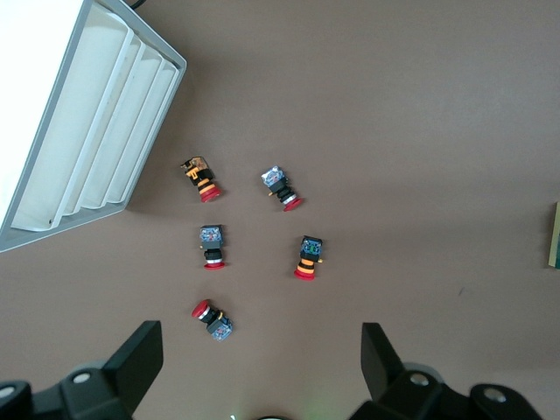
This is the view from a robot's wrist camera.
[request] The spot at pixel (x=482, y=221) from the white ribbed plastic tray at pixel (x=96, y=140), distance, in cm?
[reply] approx. 64.2 cm
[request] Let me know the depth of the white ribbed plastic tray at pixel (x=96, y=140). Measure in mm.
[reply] approx. 426 mm
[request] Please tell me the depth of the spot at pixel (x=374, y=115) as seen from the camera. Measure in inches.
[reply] approx. 23.1 in
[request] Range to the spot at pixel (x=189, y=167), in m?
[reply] approx. 0.574 m
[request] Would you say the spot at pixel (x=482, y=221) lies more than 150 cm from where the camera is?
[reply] no
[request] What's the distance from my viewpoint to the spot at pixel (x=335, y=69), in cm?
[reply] approx. 57.4 cm
